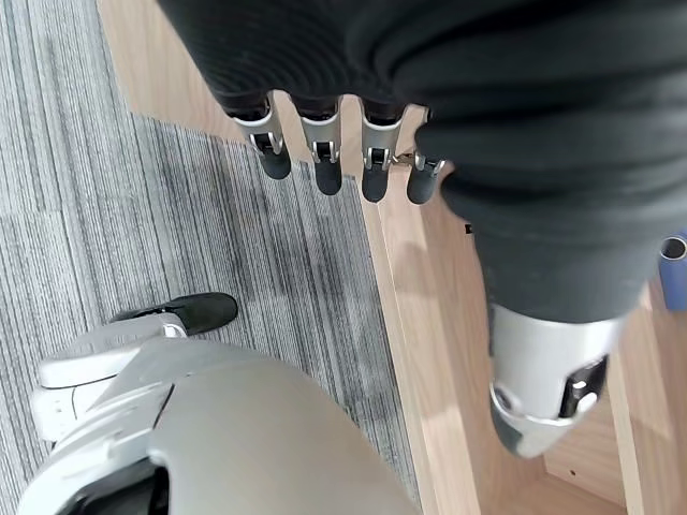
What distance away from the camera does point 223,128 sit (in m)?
0.543

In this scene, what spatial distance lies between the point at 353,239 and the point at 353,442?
23.47 inches

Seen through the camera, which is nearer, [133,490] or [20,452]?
[133,490]

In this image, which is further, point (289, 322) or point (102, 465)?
point (289, 322)

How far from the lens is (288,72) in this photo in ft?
0.246

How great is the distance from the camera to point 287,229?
2.118 ft

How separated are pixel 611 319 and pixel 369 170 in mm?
127

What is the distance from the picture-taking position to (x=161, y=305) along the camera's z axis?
0.526m

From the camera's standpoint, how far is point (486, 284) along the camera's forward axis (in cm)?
7.7

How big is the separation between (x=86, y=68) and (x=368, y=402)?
0.765m

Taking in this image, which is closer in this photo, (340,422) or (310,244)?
(340,422)

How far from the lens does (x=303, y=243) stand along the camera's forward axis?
2.163 ft

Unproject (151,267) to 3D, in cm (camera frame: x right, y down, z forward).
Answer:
(-32.1, -1.6, 53.8)

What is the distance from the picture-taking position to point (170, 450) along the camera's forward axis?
0.398ft

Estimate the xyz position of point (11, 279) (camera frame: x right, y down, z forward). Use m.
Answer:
(-0.476, 0.003, 0.463)

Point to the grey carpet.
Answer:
[128,216]

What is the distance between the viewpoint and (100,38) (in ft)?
1.732

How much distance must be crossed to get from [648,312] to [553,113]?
0.441m
